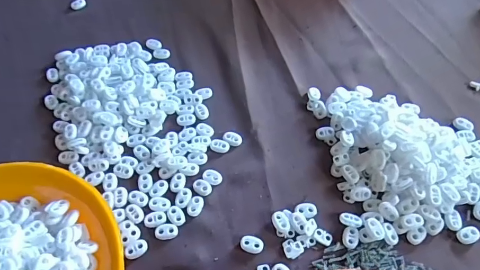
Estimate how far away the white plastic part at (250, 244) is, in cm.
38.4
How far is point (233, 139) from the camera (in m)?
0.448
